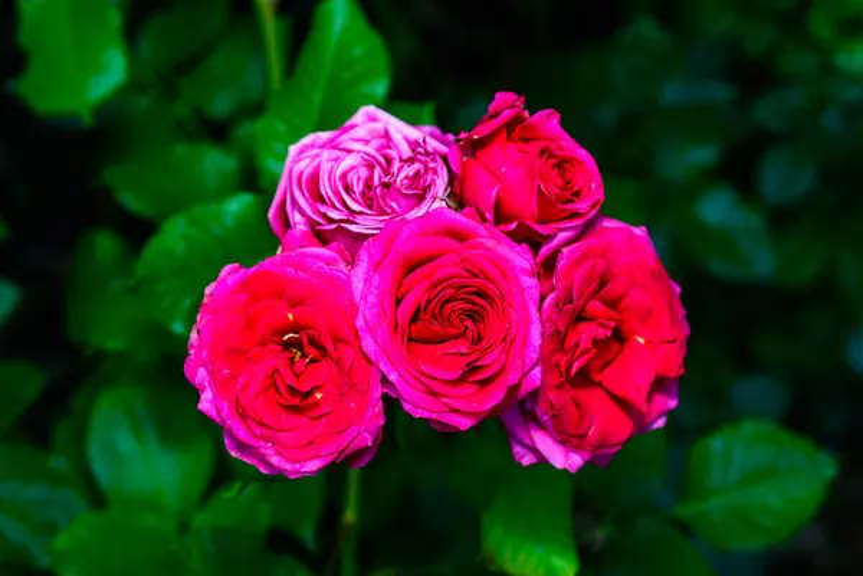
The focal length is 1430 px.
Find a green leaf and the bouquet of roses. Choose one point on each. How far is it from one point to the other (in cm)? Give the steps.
Green leaf: at (752, 484), depth: about 61.6 cm
Bouquet of roses: at (440, 300), depth: about 44.8 cm
Difference across the image: about 15.7 cm
Depth difference = 61.6 - 44.8 = 16.8 cm
Distance = sqrt(difference across the image^2 + depth difference^2) = sqrt(15.7^2 + 16.8^2) = 23.0 cm
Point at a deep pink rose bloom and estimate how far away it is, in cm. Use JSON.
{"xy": [601, 350], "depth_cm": 46.6}
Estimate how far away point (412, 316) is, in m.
0.45
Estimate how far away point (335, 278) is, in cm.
44.9
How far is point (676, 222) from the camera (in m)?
0.74
